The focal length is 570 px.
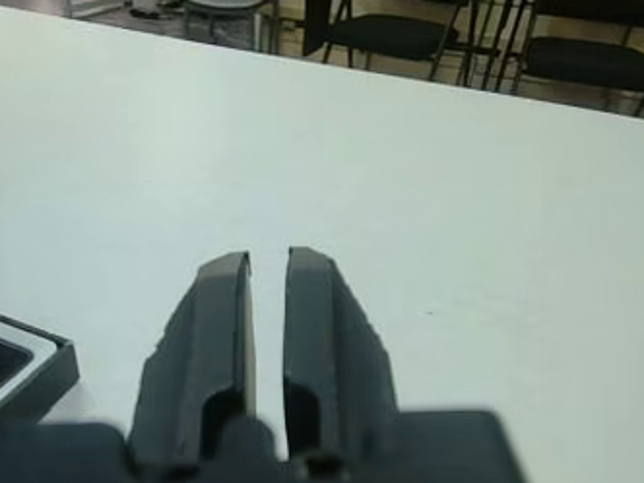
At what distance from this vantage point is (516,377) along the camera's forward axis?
269 millimetres

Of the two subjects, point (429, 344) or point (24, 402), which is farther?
point (429, 344)

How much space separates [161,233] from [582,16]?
250.4 cm

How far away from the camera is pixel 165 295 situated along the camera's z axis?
291 millimetres

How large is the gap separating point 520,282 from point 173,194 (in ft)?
0.755

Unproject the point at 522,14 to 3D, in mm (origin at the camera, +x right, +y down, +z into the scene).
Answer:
(838, -951, 2601)

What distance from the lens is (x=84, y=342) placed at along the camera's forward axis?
0.252 metres

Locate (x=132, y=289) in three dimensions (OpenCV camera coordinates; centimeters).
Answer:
(-9.9, 2.5, 29.2)

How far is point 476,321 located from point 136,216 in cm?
21.5

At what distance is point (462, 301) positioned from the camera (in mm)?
319

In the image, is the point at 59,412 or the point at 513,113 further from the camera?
the point at 513,113

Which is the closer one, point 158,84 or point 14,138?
point 14,138

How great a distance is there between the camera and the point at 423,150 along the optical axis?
51.6 centimetres

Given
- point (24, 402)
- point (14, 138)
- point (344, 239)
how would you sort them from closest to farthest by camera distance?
point (24, 402), point (344, 239), point (14, 138)

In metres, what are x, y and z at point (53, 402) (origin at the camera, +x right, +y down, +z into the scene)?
(-0.106, 0.063, 0.215)

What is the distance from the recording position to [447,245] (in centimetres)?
37.3

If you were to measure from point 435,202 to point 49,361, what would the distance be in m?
0.295

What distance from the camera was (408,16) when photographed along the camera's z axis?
2.724 meters

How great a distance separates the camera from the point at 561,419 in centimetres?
24.8

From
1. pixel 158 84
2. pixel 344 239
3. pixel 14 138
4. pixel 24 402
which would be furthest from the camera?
pixel 158 84

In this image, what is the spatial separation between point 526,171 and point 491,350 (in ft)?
0.825

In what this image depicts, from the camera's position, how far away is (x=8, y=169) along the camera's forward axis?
0.406 m

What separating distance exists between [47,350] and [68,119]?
348 millimetres
